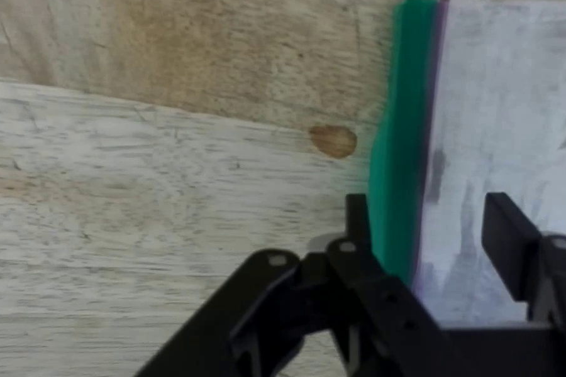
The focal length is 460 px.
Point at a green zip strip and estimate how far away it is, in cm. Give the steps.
Pixel: (397, 152)
Edges: (376, 137), (423, 141)
Size in pixels = sqrt((423 - 376)^2 + (141 - 137)^2) = 47 px
Real size: about 1.8 cm
Distance from the camera = focal length * real size / size in pixels = 460 * 1.8 / 47 = 17.6 cm
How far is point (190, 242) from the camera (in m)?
0.171
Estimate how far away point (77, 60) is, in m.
0.141
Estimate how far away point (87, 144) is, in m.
0.150
